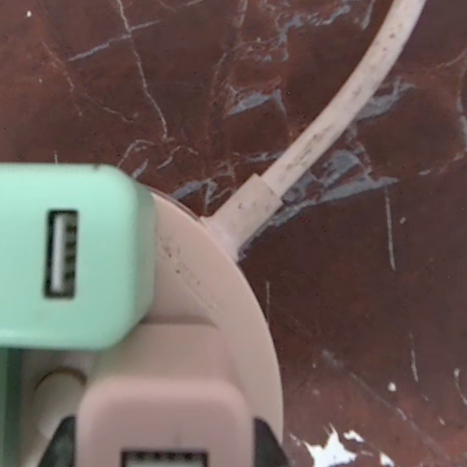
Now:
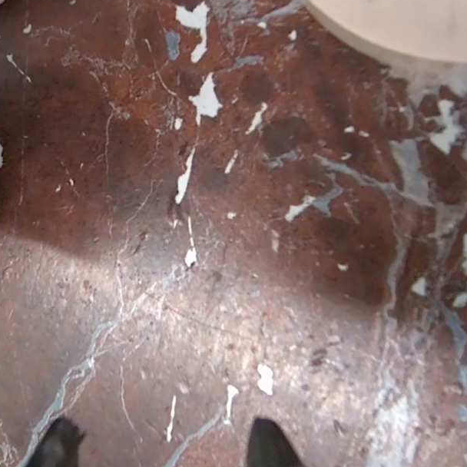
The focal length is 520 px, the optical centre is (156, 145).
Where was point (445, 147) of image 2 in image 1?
out of view
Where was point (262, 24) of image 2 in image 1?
out of view
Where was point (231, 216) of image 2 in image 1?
out of view
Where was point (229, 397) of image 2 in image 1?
out of view
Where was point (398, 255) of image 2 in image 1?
out of view
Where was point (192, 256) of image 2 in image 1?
out of view
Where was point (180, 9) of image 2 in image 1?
out of view
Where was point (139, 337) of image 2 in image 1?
out of view
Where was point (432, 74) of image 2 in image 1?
out of view
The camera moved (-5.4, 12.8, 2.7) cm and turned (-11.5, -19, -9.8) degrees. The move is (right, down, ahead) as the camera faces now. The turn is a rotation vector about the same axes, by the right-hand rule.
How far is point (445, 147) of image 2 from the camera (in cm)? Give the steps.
Same point in image 1: out of view, so can't triangulate
Estimated depth ≈ 13.7 cm
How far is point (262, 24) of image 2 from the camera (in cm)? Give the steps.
Same point in image 1: out of view, so can't triangulate
Estimated depth ≈ 15.4 cm
